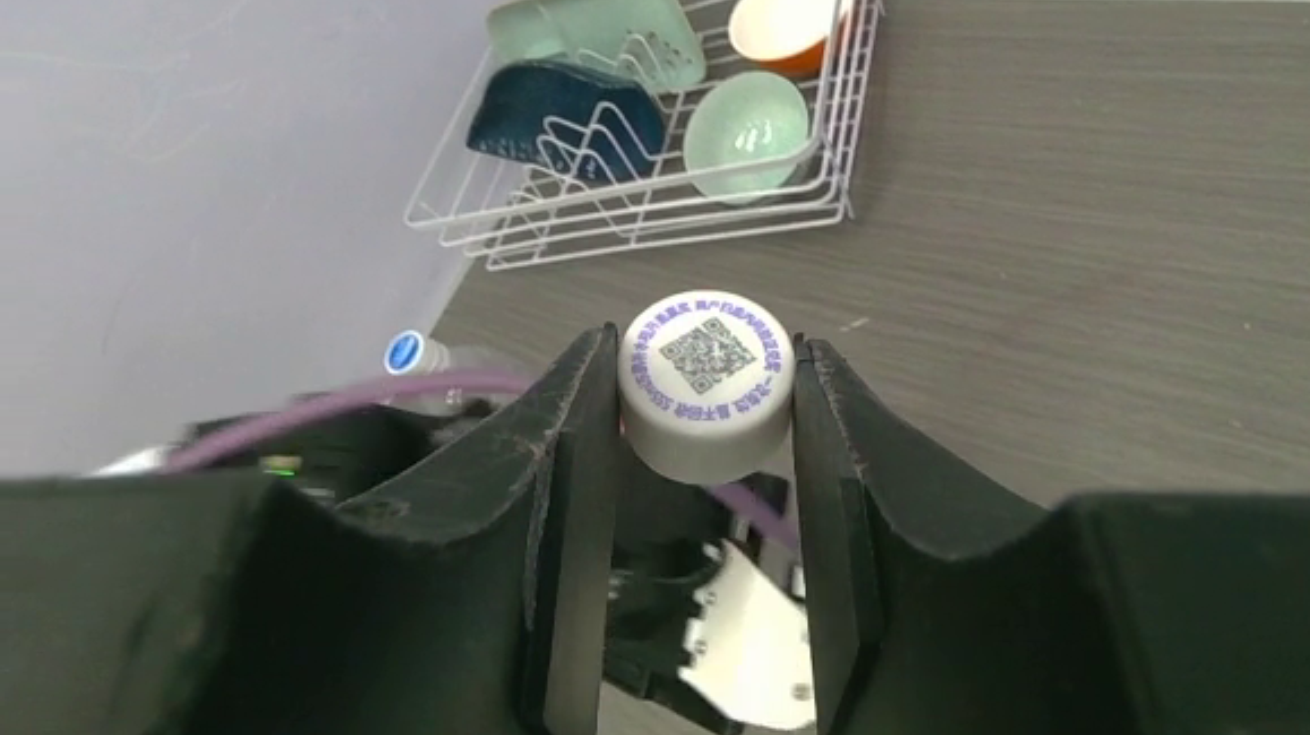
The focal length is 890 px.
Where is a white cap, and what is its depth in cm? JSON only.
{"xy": [707, 356], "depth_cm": 13.6}
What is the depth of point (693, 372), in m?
0.134
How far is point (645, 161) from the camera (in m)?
0.817
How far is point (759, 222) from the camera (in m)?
0.750
